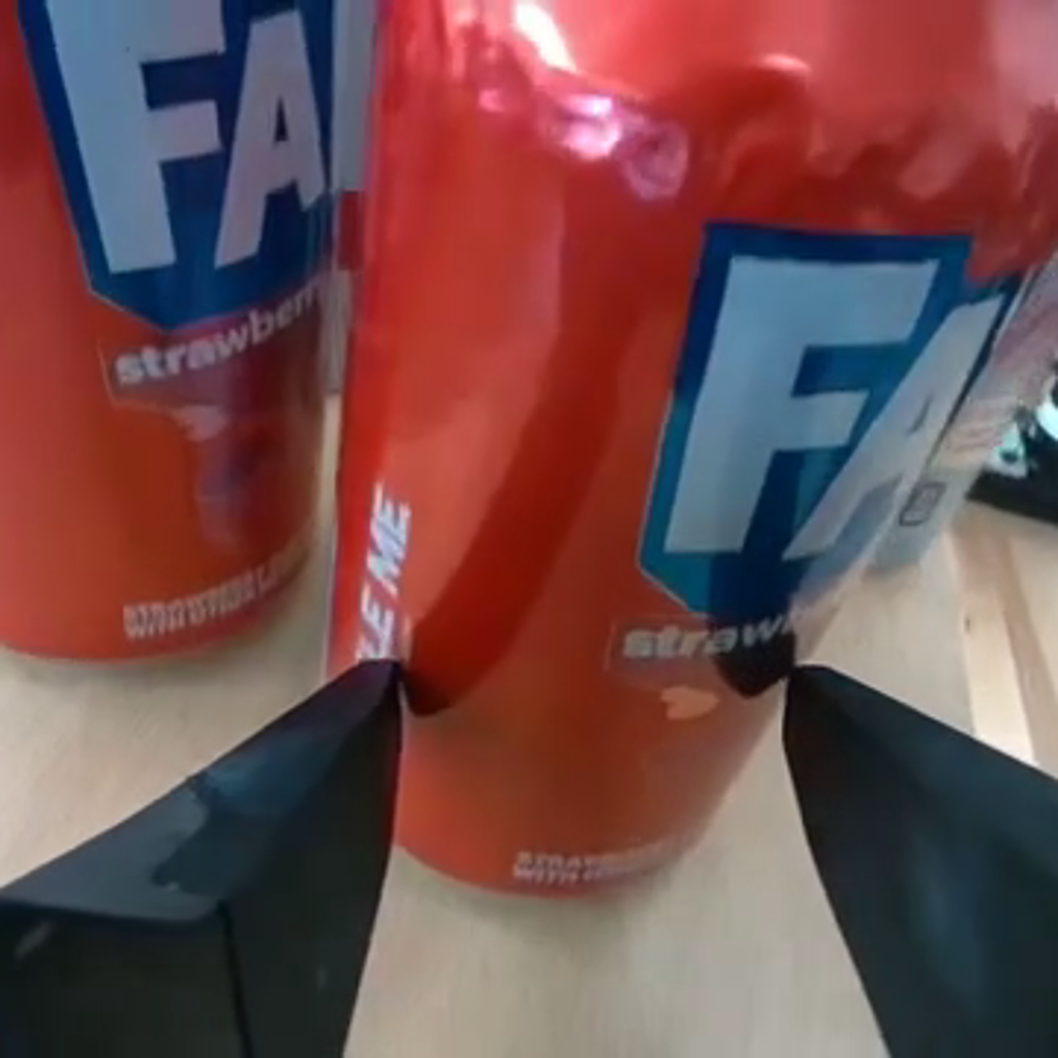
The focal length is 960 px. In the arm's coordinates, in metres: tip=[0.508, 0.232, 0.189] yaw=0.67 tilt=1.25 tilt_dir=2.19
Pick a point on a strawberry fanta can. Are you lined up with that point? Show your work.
Strawberry fanta can: at (703, 442)
Spot straight below the gripper: (537, 892)
Error right in the picture ≈ -0.002 m
Error up in the picture ≈ -0.012 m, ignoring height (the point only appears above the landing spot because of the viewpoint)
Picture right, in the arm's axes = (cos(yaw), sin(yaw)) = (cos(0.67), sin(0.67)) = (0.784, 0.621)
Picture up, in the arm's axes = (-sin(yaw), cos(yaw)) = (-0.621, 0.784)
Move = error right · picture right + error up · picture up = -0.002 · (0.784, 0.621) + (-0.012) · (-0.621, 0.784) = (0.006, -0.011) m
Target = tip + move = (0.508, 0.232) + (0.006, -0.011) = (0.514, 0.221) m
Distance to move = √(0.006² + (-0.011)²) = 0.013 m
Lined up (within 0.02 m)? 0.013 < 0.02, so yes
